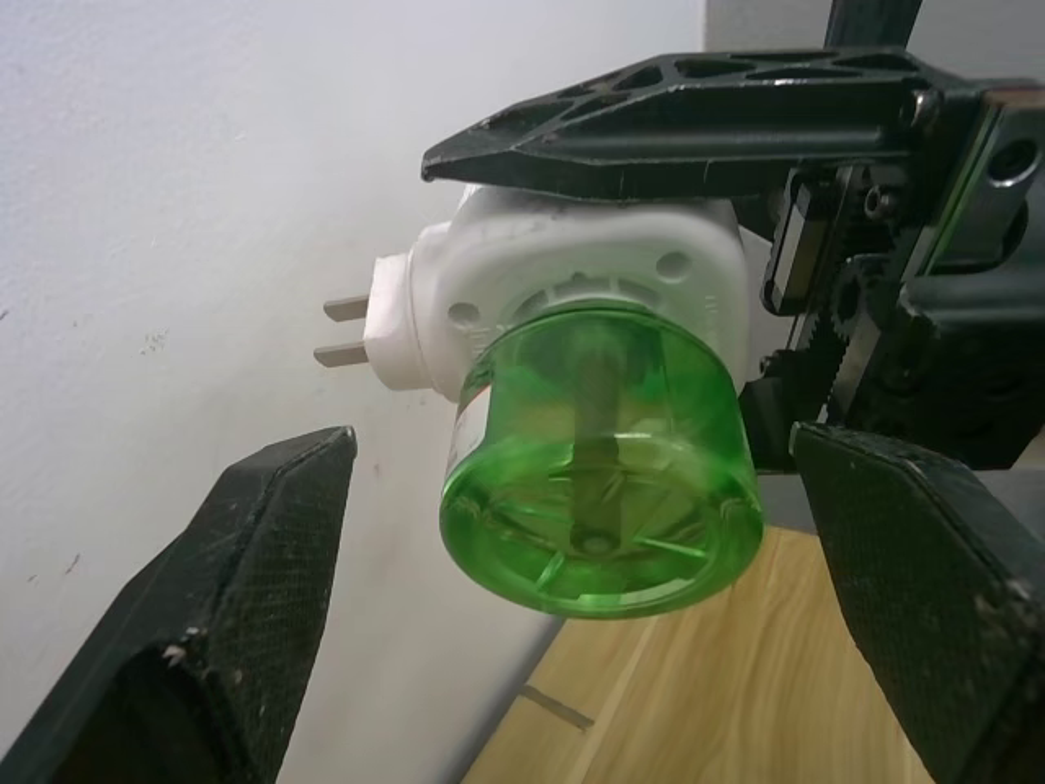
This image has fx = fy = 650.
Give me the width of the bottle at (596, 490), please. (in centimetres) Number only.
4.3
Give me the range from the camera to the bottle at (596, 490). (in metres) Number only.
0.089
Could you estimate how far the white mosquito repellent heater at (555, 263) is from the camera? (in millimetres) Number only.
99
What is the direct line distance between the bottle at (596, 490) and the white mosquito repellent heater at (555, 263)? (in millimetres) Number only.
35
